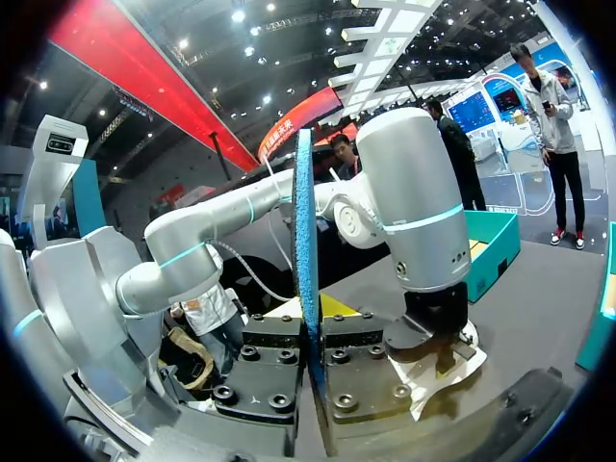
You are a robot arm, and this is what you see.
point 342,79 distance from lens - 5.45 m
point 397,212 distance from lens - 0.18 m
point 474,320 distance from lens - 0.36 m
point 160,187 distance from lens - 5.05 m
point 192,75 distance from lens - 3.41 m
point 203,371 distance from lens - 1.30 m
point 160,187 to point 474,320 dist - 7.13 m
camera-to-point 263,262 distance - 2.67 m
